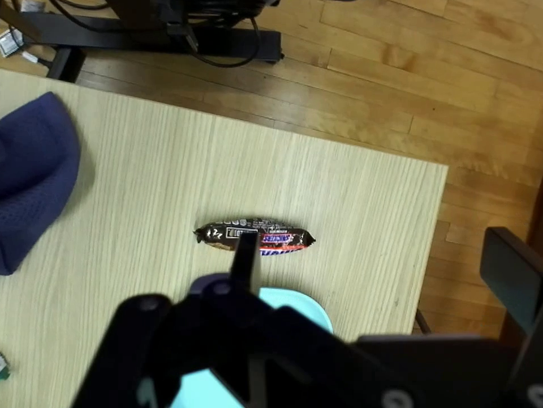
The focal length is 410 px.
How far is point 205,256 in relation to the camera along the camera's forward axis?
462 mm

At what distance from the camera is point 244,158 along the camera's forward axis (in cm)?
45.4

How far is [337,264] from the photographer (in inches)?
19.03

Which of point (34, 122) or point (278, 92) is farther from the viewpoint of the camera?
point (278, 92)

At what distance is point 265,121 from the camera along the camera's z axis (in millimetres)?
1242

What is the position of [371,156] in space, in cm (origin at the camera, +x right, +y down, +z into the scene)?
(11.5, -5.5, 47.2)

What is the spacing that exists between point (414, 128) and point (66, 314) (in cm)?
115.0

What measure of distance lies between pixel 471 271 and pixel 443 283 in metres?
0.110

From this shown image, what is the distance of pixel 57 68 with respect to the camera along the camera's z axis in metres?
1.079

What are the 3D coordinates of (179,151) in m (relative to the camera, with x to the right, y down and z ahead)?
(-0.097, -0.055, 0.444)

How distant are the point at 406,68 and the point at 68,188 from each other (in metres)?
1.138

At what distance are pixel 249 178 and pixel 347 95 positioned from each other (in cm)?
90.0

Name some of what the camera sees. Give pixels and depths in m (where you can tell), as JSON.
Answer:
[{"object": "dark-wrapped bar", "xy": [284, 241], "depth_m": 0.447}, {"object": "turquoise dish", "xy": [301, 306]}]

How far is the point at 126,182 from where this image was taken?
441mm

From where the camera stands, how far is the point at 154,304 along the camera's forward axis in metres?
0.109

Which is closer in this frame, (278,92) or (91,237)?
(91,237)

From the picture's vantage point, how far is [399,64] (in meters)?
1.274

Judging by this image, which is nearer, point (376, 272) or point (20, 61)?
point (376, 272)
